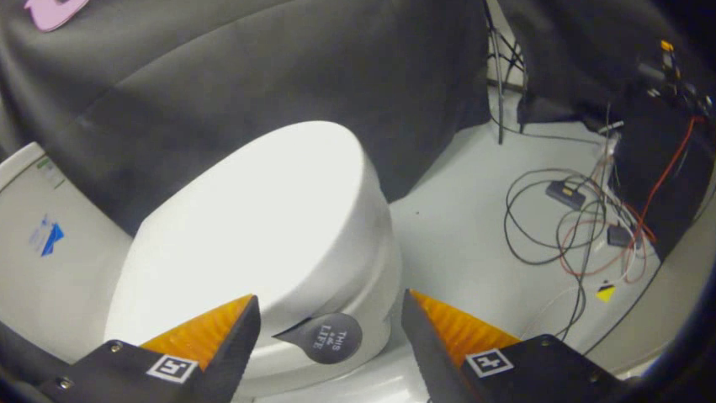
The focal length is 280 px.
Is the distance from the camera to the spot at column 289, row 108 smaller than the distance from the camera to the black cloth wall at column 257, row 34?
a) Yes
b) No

b)

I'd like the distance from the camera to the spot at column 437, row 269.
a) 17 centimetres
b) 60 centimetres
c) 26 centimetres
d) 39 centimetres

b)

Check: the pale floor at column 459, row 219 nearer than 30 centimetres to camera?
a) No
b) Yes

a)

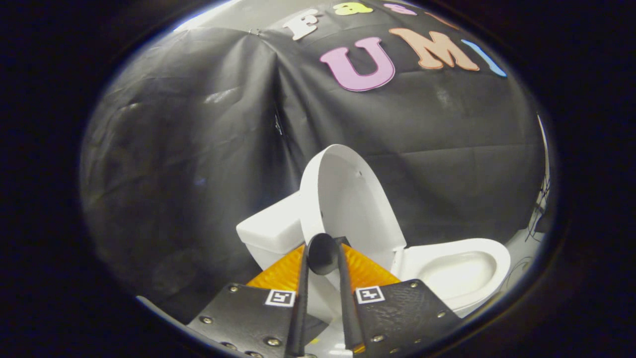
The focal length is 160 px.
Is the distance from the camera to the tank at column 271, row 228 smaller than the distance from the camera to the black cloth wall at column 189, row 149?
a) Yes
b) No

a)

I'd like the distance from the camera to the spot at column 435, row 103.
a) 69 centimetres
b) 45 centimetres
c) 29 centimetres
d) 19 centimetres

b)

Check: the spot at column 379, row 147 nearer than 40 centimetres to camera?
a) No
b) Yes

a)

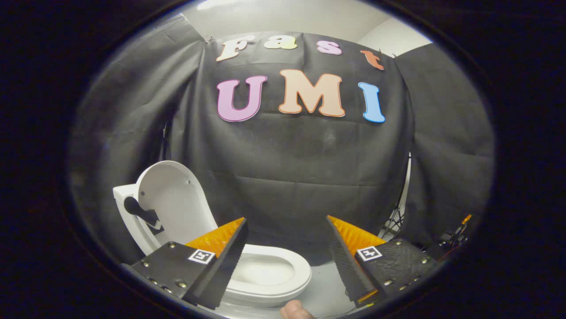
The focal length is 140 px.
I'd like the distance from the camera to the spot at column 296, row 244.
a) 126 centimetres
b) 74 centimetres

b)

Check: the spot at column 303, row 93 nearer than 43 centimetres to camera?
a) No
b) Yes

a)

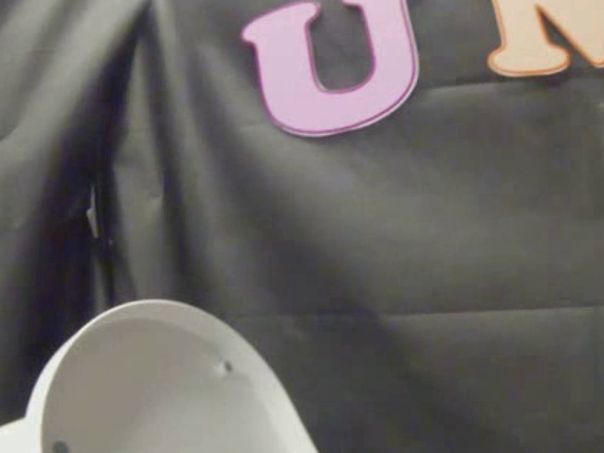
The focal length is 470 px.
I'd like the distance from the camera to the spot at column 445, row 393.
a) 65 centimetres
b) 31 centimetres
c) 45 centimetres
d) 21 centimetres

a)

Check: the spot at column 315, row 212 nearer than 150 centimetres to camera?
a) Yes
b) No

a)

